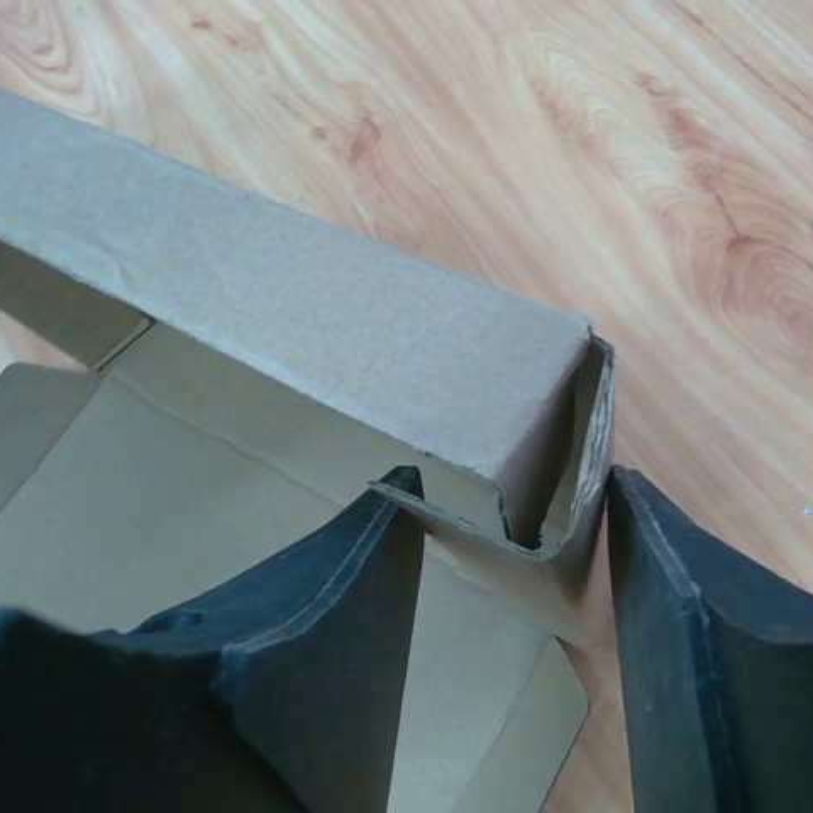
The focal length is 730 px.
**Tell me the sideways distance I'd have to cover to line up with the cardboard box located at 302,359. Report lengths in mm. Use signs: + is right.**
-24

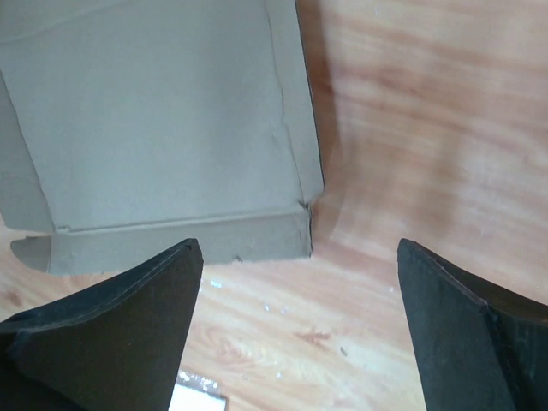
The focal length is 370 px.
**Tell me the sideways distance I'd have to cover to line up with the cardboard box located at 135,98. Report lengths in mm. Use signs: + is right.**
-95

